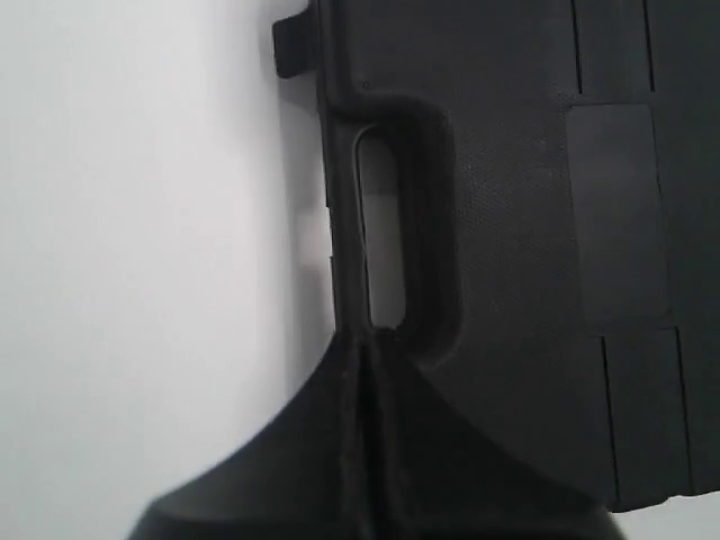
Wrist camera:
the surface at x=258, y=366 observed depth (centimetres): 27.1
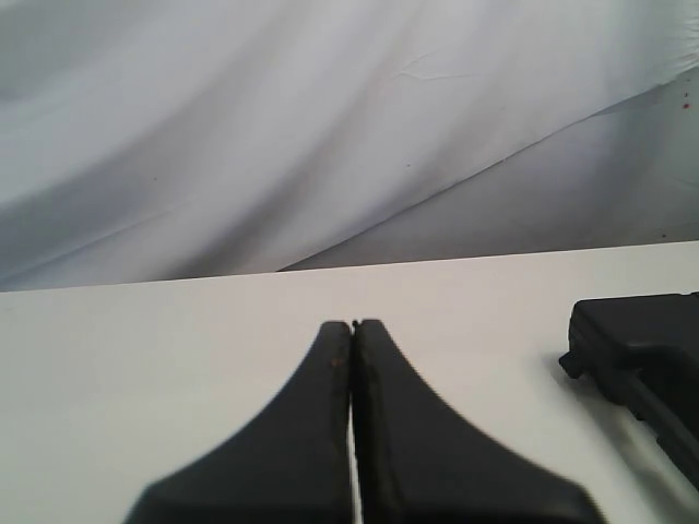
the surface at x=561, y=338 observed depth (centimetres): 53.2
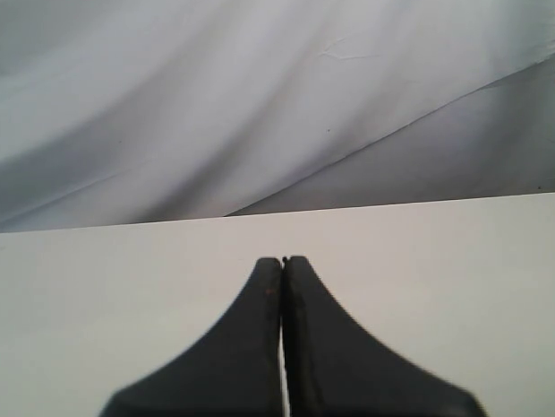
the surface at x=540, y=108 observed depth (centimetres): 96.8
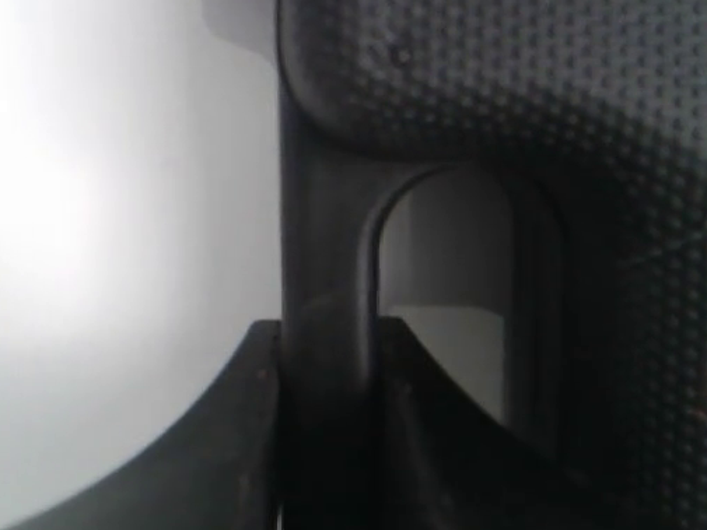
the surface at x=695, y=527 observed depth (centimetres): 8.6
